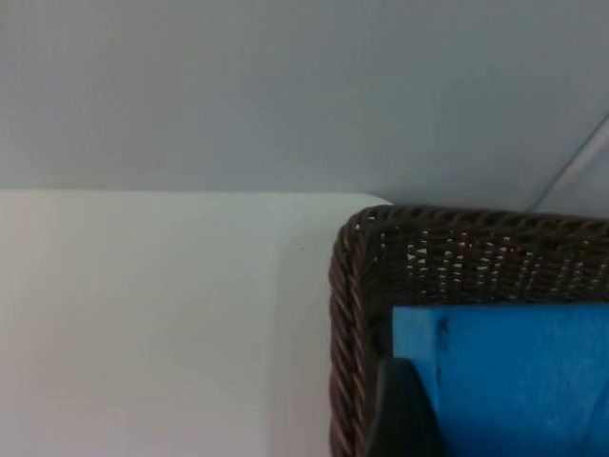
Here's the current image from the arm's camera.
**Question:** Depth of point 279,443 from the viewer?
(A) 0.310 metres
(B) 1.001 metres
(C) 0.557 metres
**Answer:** (A) 0.310 metres

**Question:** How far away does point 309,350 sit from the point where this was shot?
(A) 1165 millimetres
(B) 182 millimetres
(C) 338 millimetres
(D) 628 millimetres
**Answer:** (C) 338 millimetres

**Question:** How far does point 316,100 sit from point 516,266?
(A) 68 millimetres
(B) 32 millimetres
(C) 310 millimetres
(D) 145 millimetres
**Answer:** (D) 145 millimetres

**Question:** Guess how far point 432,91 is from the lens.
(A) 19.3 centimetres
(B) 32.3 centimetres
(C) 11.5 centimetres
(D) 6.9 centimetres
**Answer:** (B) 32.3 centimetres

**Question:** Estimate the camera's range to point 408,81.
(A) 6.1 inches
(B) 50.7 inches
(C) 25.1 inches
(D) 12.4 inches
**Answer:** (D) 12.4 inches

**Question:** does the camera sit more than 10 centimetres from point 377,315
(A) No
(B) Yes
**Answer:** (B) Yes

